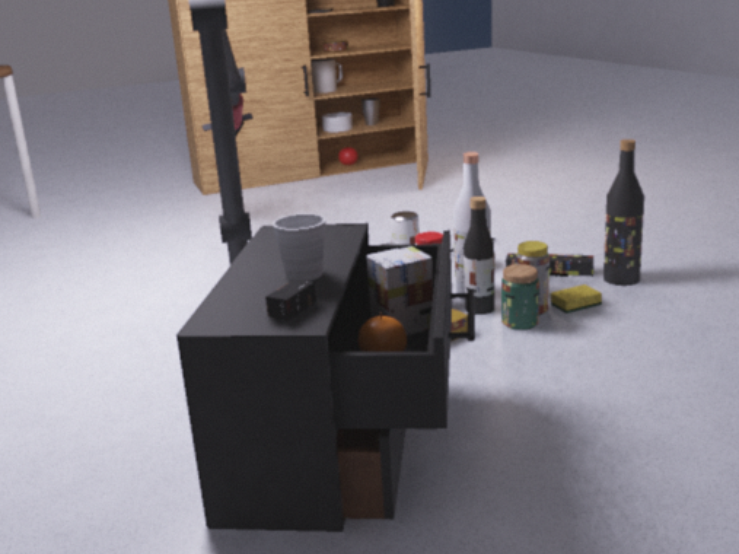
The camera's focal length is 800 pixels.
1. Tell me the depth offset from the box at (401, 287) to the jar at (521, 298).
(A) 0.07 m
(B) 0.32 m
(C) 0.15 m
B
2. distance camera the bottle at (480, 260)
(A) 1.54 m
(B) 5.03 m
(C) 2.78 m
A
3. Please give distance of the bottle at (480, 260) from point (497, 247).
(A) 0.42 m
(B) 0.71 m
A
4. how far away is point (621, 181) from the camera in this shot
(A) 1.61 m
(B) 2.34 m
A
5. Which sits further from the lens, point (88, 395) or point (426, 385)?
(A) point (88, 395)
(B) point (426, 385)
A
